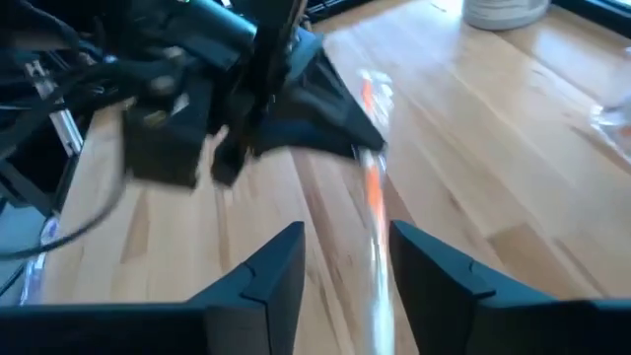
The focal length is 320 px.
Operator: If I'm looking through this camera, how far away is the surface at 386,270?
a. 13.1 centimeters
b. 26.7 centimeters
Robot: b.
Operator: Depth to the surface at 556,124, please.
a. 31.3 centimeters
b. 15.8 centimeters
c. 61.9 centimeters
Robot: a.
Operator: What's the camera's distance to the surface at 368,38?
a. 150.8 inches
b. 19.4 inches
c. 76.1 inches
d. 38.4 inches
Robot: b.
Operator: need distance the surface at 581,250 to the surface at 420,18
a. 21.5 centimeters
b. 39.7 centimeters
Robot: b.
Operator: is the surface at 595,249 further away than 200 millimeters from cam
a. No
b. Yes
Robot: b.
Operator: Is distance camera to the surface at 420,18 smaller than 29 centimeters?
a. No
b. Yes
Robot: a.
